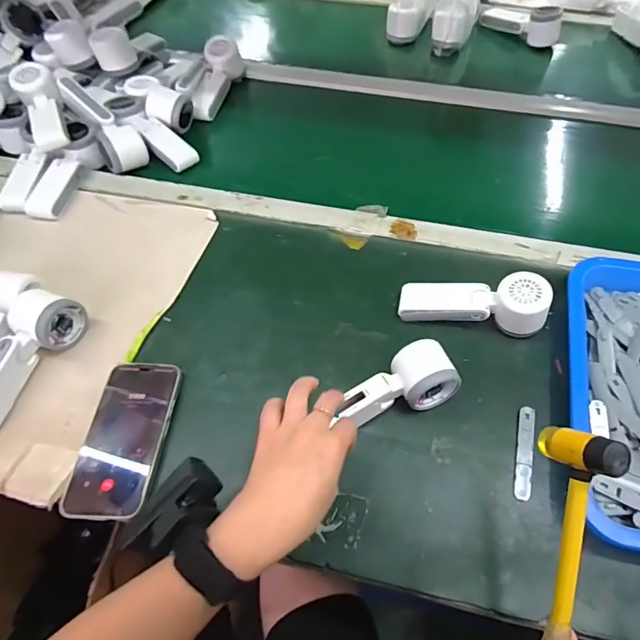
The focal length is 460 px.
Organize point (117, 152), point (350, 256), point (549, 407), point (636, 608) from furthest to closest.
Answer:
point (117, 152) > point (350, 256) > point (549, 407) > point (636, 608)

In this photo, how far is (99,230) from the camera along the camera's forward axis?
0.688m

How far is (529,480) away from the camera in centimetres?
41.3

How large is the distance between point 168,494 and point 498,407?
324 millimetres

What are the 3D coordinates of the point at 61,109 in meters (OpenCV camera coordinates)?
(-0.379, -0.312, 0.759)

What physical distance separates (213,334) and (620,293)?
483 mm

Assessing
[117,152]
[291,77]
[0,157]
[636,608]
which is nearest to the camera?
[636,608]

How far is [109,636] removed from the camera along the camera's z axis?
306 millimetres

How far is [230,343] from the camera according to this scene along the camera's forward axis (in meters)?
0.548

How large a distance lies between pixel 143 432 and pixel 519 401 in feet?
1.291

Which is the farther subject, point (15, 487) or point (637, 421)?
point (15, 487)

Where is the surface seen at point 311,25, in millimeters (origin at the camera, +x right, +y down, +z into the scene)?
(-14, -882, 1444)

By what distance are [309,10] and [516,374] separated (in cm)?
133.9

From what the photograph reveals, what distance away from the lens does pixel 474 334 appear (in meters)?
0.523

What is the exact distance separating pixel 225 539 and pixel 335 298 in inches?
12.87

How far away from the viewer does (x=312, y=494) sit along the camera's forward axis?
326 mm

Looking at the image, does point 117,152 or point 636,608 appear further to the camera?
point 117,152

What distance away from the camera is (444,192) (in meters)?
1.676

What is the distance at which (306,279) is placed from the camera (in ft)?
1.937

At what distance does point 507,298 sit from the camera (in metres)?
0.485

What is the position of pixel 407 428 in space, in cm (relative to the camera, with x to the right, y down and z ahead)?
(9.1, 11.2, 45.7)

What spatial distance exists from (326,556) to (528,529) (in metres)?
0.186

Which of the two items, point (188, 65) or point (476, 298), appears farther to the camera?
point (188, 65)
